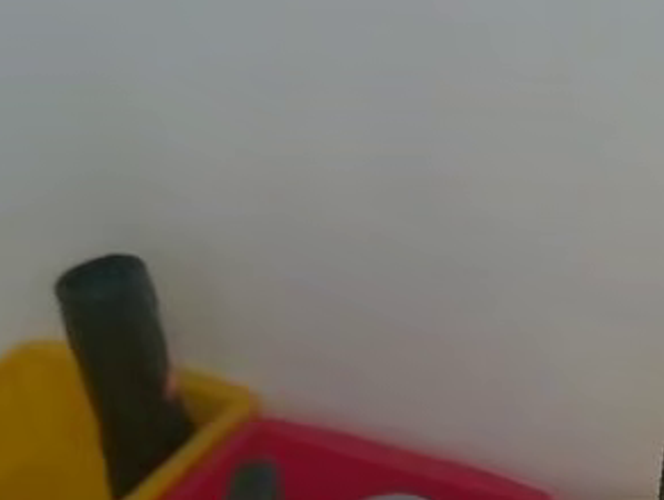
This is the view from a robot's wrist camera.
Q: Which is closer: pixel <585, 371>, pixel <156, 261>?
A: Of pixel <156, 261> and pixel <585, 371>, the one nearer the lens is pixel <585, 371>.
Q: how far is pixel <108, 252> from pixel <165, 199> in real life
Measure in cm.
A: The vector from pixel <165, 199> to pixel <108, 252> has a length of 6.3 cm.
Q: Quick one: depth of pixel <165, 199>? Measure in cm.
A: The camera's distance to pixel <165, 199> comes out to 50.1 cm.
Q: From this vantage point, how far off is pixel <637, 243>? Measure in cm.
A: The estimated depth of pixel <637, 243> from the camera is 36.7 cm.
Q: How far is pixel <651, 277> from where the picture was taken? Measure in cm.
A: The scene depth at pixel <651, 277> is 37.0 cm.
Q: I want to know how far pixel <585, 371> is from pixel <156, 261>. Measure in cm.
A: Straight-line distance, pixel <585, 371> to pixel <156, 261>: 25.1 cm.
